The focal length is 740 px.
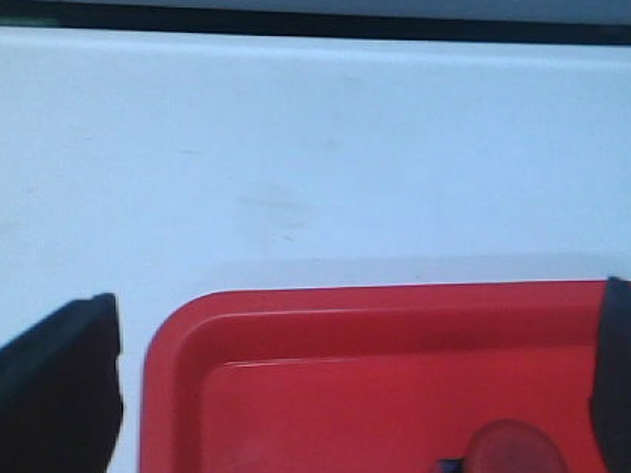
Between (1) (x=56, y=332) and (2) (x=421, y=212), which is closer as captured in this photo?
(1) (x=56, y=332)

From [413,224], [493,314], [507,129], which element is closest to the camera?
[493,314]

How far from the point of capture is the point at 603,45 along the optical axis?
0.471 m

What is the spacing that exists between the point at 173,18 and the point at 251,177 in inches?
4.58

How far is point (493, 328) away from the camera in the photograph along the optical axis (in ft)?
1.136

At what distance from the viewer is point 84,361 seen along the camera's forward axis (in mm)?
105

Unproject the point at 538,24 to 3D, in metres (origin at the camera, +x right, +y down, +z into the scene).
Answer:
(0.145, -0.137, 0.466)

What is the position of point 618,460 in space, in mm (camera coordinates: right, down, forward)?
(45, 33, 112)

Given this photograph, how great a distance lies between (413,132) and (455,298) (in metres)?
0.124

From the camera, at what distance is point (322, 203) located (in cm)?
39.2

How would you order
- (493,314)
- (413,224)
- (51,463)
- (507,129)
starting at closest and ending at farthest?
1. (51,463)
2. (493,314)
3. (413,224)
4. (507,129)

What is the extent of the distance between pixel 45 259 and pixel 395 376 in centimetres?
17.4

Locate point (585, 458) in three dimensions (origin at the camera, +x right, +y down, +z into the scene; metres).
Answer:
(0.122, 0.100, 0.341)

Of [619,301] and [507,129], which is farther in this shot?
[507,129]

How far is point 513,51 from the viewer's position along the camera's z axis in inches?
18.05

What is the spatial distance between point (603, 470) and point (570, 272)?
0.104 meters

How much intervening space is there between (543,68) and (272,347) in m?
0.258

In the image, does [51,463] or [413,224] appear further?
[413,224]

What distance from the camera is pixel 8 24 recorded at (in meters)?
0.424

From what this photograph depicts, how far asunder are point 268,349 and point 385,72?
0.193 m

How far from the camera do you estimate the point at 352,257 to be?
0.377 meters

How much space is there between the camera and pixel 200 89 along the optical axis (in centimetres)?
42.1

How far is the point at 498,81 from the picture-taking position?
1.486ft
